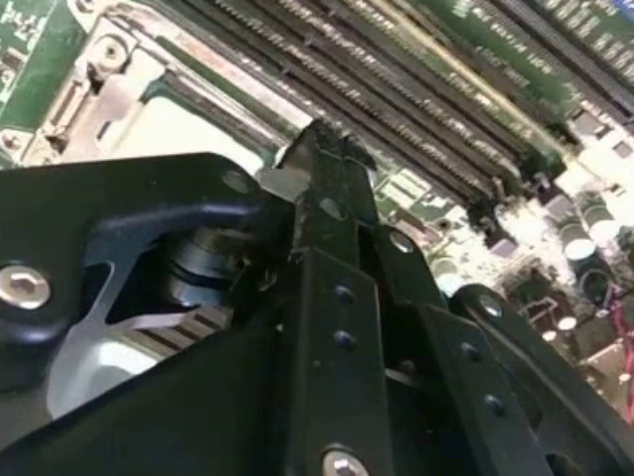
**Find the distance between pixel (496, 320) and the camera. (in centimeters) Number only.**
11.5

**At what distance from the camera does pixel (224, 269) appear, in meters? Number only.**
0.109

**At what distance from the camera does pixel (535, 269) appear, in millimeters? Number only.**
216

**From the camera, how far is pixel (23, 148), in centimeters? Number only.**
19.5

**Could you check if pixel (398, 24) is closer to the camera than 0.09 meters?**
No

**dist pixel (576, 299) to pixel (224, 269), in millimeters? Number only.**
154

